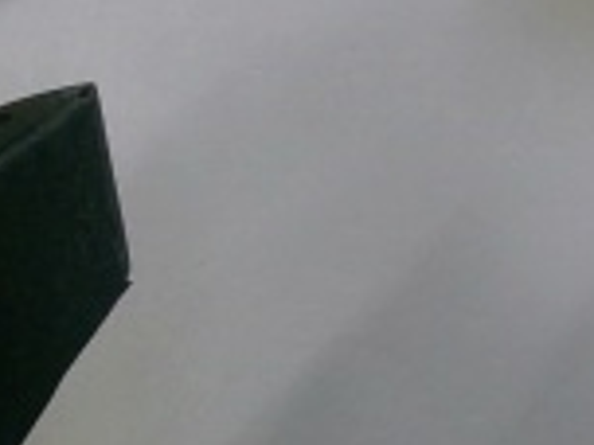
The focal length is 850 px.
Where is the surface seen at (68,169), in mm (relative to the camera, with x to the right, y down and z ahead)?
(-22, -5, 88)

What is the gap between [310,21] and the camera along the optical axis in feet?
0.534

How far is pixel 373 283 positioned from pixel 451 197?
19 millimetres

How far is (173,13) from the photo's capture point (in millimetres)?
173

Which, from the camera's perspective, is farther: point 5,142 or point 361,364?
point 361,364

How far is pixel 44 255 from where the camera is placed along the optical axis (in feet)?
0.277

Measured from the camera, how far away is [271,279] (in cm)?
14.2

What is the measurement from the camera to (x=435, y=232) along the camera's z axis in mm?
137

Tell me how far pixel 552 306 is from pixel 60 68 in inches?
4.16

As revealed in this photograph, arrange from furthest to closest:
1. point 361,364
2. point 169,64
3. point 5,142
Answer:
point 169,64
point 361,364
point 5,142

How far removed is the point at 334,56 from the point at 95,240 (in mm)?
78

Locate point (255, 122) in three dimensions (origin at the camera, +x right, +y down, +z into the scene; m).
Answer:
(-0.007, -0.018, 0.156)

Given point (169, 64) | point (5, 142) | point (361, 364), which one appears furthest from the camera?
point (169, 64)

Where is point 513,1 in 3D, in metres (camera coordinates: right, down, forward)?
(0.040, -0.041, 0.152)

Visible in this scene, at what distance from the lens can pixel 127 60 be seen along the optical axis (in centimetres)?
17.1

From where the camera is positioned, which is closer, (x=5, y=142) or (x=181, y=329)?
(x=5, y=142)

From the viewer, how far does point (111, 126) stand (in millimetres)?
165

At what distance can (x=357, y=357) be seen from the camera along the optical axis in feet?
0.435

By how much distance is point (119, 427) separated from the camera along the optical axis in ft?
0.455

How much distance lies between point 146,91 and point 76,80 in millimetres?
15

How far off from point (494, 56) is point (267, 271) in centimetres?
5.5

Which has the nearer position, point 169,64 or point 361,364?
point 361,364

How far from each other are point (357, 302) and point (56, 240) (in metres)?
0.061
